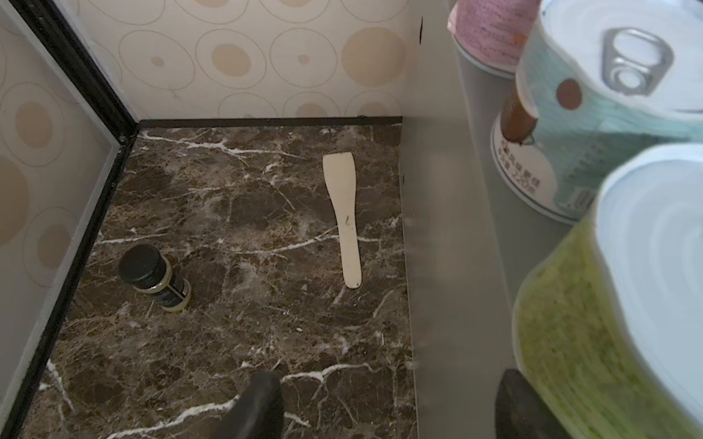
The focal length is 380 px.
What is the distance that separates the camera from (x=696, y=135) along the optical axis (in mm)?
107

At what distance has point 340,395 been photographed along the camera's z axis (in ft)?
1.503

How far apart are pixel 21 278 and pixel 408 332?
495 mm

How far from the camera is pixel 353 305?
50.4 centimetres

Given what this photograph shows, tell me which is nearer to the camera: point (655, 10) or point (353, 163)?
point (655, 10)

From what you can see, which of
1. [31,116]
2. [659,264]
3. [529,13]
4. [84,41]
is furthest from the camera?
[84,41]

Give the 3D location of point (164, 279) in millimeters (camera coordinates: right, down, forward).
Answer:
(-205, 59, 452)

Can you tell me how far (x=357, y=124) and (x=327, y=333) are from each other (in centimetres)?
32.9

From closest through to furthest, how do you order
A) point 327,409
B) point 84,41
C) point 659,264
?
point 659,264 → point 327,409 → point 84,41

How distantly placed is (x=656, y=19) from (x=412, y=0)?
44.6 centimetres

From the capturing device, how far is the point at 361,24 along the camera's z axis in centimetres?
54.2

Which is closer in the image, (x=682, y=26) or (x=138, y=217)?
(x=682, y=26)

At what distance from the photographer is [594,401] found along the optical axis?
0.296 ft

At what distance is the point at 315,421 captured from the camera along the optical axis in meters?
0.448

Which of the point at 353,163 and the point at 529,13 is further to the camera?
the point at 353,163

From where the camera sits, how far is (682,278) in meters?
0.080

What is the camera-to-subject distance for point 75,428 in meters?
0.460

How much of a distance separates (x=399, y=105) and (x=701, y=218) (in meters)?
0.614

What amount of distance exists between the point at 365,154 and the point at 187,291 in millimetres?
312

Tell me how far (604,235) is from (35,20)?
2.228ft

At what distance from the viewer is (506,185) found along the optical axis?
6.52 inches

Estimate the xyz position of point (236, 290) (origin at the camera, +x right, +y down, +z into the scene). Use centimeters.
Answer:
(-14.7, 8.3, 52.4)

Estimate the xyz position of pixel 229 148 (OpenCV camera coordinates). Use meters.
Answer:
(-0.197, -0.111, 0.636)
